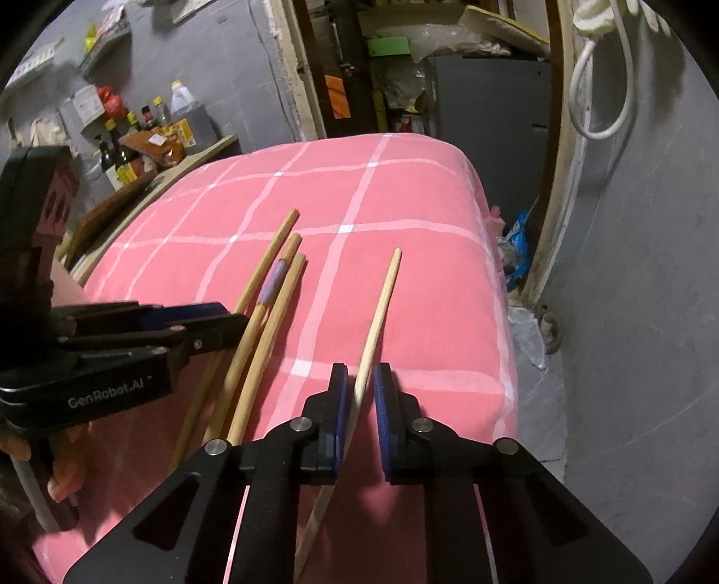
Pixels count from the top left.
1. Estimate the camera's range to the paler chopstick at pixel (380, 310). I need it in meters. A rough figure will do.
0.14
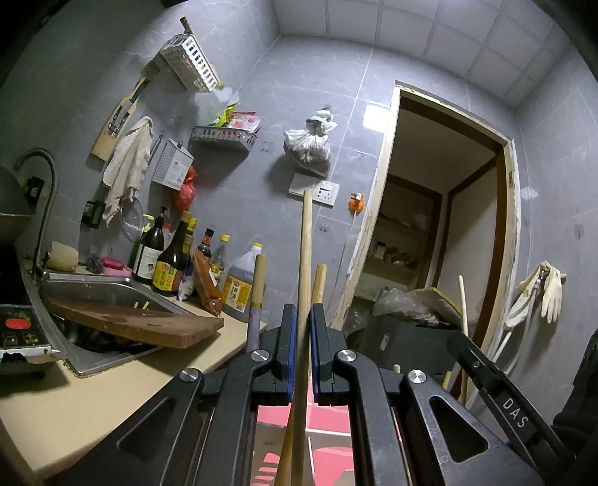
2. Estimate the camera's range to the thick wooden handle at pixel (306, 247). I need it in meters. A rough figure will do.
0.15
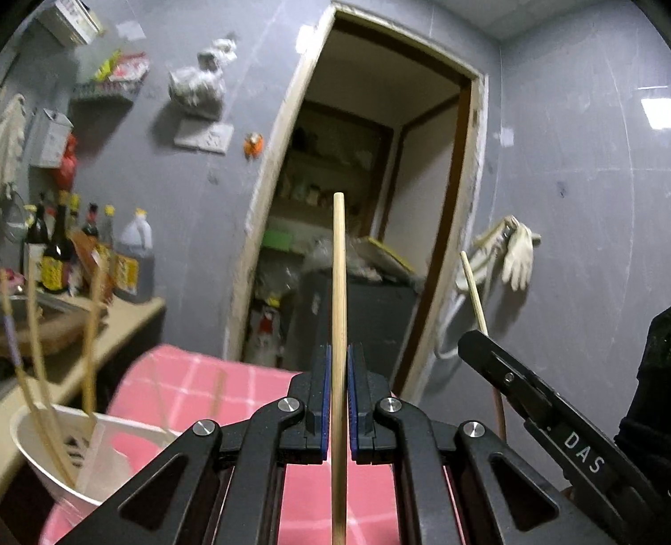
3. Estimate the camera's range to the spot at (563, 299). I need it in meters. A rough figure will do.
0.58
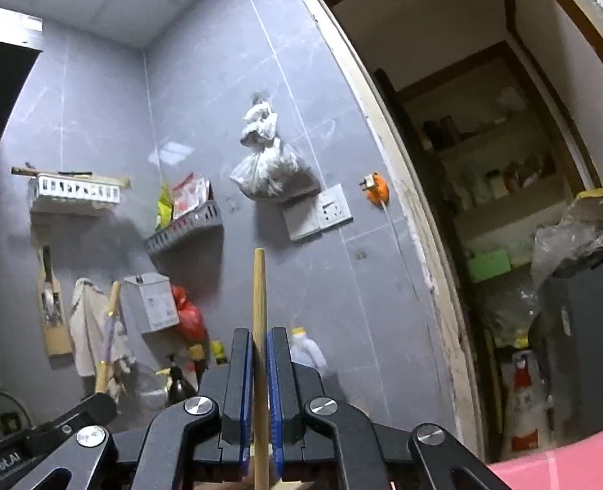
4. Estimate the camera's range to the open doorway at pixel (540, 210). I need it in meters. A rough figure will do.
1.61
